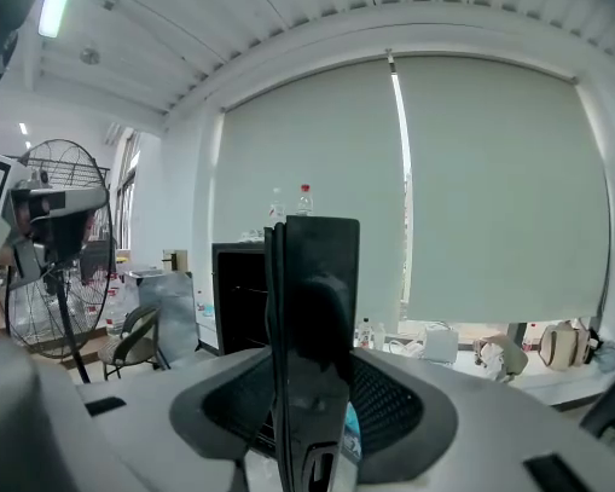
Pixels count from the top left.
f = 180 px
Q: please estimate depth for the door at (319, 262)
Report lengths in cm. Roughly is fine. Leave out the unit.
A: 9
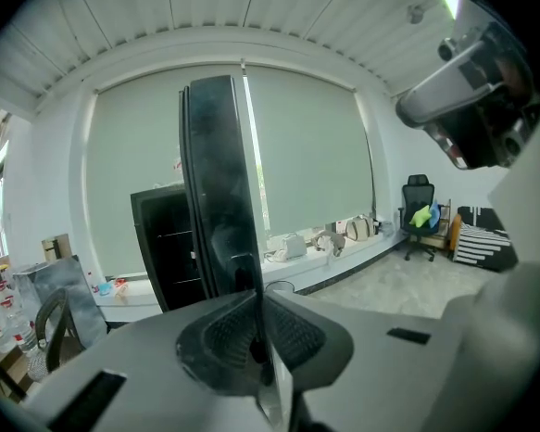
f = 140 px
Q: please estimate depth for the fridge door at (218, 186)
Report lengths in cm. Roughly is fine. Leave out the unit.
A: 10
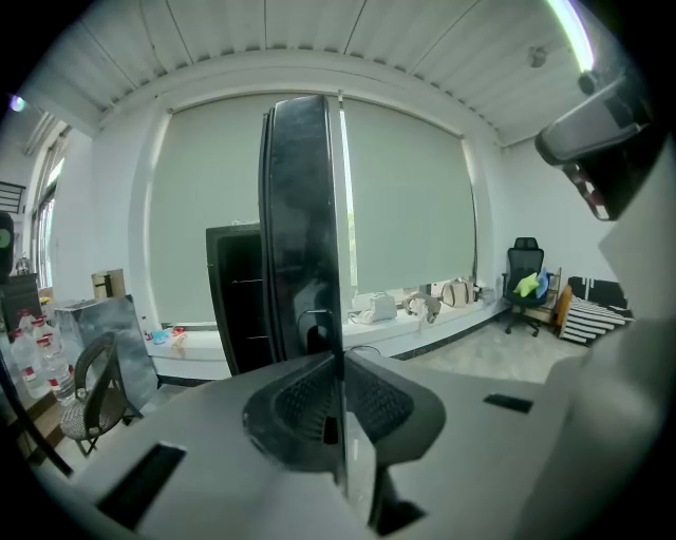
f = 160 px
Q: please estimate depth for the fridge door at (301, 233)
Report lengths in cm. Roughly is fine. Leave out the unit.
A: 10
